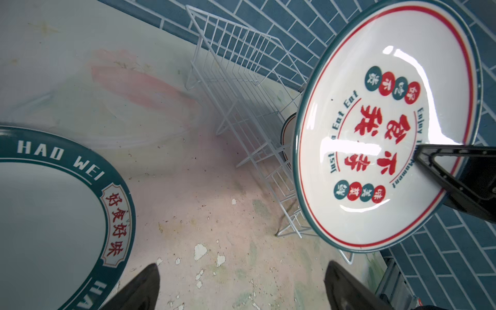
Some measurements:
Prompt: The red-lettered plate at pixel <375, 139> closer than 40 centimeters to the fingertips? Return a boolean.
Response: True

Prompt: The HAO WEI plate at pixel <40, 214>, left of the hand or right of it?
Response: Left

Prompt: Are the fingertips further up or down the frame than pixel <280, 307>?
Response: Up

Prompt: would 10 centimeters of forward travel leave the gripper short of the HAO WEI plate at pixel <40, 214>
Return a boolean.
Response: False

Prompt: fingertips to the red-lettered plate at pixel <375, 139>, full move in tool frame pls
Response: Right by 12.4 centimeters, up by 3.9 centimeters, forward by 9.0 centimeters

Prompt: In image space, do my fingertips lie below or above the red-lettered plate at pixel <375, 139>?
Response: Below

